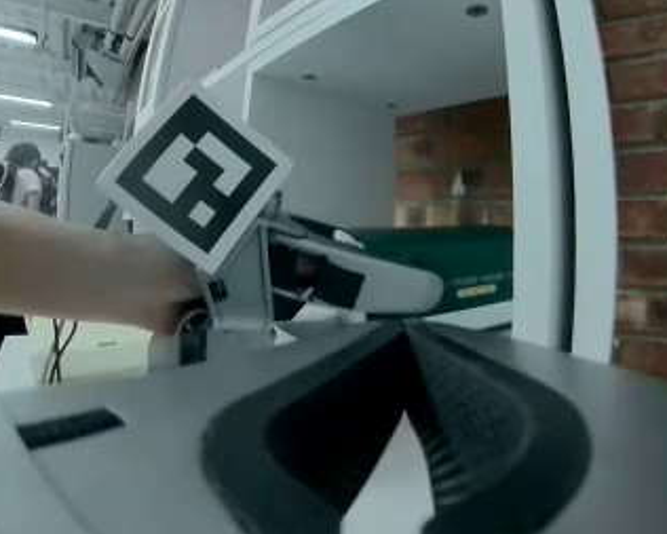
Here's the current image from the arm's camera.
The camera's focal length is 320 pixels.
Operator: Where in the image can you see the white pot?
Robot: The camera can't see the white pot from here.
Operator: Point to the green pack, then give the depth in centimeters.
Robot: <454, 252>, 20.0 centimetres
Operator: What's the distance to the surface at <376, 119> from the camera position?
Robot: 39.0 centimetres
